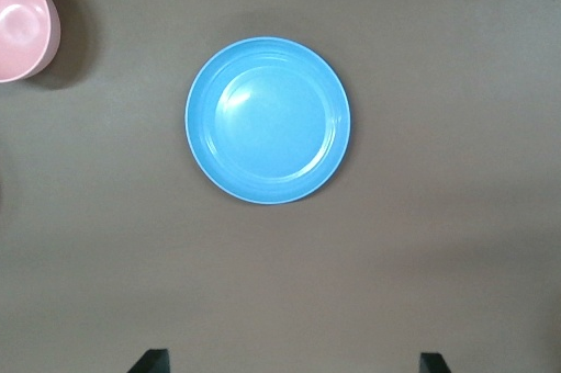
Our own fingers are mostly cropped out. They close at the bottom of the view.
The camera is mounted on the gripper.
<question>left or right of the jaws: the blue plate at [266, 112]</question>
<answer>The blue plate at [266, 112]? left.</answer>
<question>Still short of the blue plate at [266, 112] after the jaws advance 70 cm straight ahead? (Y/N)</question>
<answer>N</answer>
